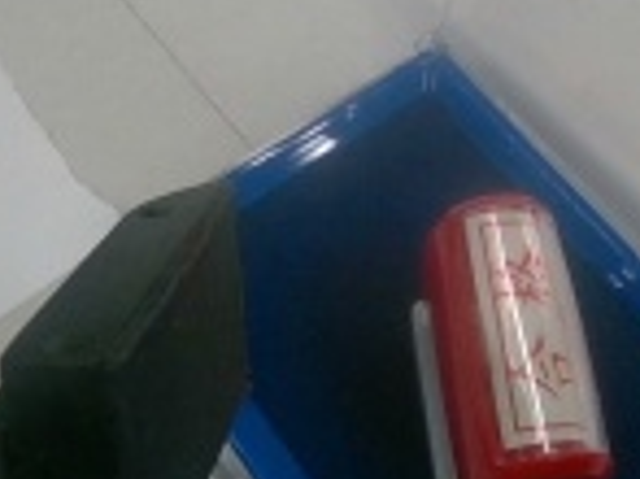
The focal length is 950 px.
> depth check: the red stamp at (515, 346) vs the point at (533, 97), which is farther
The point at (533, 97)
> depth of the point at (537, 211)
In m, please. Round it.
0.15 m
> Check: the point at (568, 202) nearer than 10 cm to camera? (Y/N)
N
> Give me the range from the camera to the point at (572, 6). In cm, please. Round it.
23 cm
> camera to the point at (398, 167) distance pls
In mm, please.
193 mm
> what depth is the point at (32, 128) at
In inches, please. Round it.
9 in
